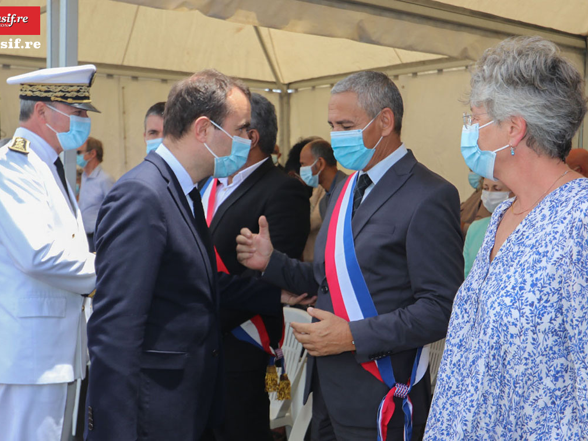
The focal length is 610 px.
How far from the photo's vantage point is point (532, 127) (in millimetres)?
1432

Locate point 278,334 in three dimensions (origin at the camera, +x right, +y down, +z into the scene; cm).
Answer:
(-7, 51, 270)

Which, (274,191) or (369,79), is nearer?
(369,79)

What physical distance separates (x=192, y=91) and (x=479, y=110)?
101cm

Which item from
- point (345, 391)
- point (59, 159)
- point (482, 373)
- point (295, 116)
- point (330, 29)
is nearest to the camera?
point (482, 373)

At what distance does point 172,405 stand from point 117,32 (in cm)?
502

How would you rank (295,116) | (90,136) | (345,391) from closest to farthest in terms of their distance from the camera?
(345,391) < (90,136) < (295,116)

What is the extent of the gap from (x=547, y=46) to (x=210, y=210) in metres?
1.75

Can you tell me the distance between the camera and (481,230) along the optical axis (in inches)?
147

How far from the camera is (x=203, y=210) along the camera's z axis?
2075 millimetres

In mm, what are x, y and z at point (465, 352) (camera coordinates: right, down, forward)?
(424, 325, 1495)

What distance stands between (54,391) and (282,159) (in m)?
5.66

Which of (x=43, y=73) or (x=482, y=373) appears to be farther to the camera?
(x=43, y=73)

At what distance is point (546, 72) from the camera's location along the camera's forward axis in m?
1.42

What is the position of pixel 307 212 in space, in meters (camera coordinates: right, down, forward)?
(0.06, -0.04, 2.85)

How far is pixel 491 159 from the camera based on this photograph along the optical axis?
4.99 feet

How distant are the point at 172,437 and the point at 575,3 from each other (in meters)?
4.58

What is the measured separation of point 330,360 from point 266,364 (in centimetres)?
68

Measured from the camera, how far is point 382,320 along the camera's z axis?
197 cm

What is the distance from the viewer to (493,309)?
1.38 metres

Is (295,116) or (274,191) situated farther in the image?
(295,116)

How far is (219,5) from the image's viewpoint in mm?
3245

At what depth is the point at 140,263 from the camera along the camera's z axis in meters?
1.68
